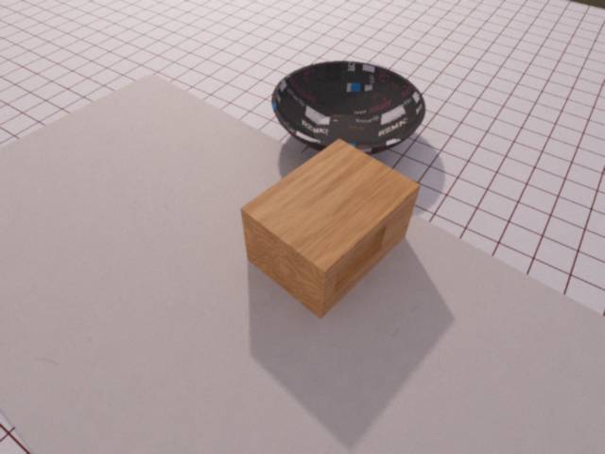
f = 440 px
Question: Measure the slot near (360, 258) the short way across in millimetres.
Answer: 24

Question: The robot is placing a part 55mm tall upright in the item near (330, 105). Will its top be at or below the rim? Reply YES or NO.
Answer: NO

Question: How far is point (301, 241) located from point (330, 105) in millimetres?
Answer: 208

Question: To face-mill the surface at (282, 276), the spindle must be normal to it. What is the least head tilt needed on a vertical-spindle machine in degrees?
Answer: 90

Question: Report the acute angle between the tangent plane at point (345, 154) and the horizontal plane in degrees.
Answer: 0

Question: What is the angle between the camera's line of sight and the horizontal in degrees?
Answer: 49

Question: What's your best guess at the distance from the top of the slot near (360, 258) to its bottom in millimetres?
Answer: 5

